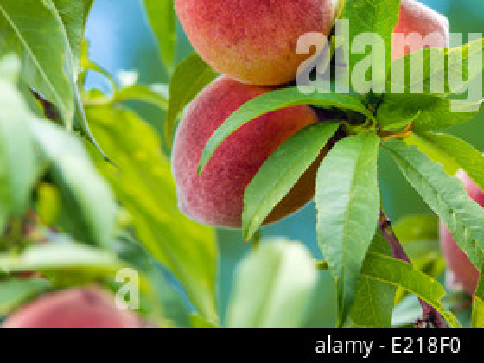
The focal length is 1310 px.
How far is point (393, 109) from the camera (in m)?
0.51
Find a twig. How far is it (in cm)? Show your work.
Pixel: (401, 254)
Edges: (381, 210), (436, 327)
Size in pixels = √((436 - 381)² + (327 - 210)²) = 129 px
Physical size ≈ 5.1 cm
Distance = focal length × physical size / size in pixels = 1310 × 5.1 / 129 = 51.8 cm
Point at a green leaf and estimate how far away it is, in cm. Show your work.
Pixel: (156, 203)
Edges: (101, 106), (216, 320)
Size in pixels = √((216 - 101)² + (320 - 106)²) = 243 px
Physical size ≈ 11.8 cm
Distance = focal length × physical size / size in pixels = 1310 × 11.8 / 243 = 63.6 cm
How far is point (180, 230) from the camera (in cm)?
63.0
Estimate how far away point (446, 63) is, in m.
0.51
